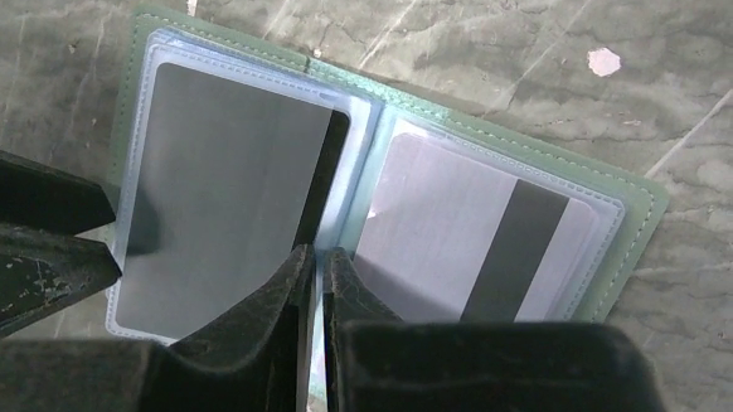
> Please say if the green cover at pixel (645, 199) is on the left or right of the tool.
Right.
